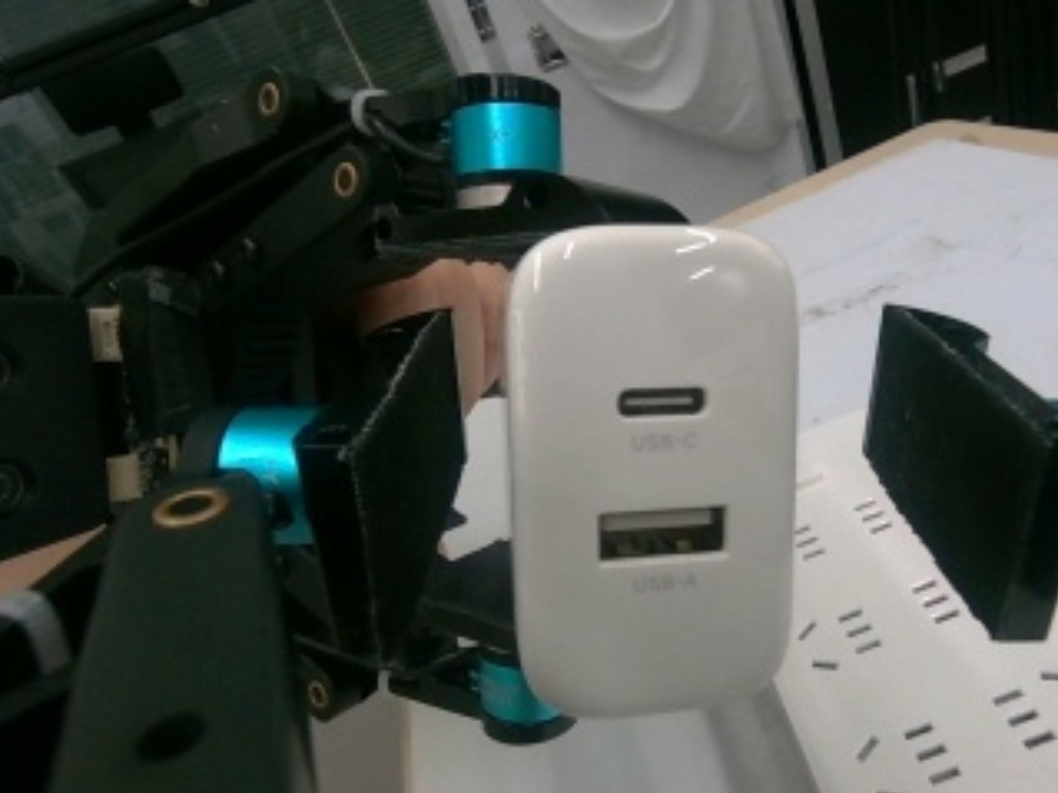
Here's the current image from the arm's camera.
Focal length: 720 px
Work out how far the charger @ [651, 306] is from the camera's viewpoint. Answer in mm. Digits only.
64
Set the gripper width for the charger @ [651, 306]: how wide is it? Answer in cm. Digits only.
2.6
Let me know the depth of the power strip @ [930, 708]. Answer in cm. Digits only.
19.3
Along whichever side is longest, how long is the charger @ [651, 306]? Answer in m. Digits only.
0.045
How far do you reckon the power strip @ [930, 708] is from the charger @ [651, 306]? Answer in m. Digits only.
0.179
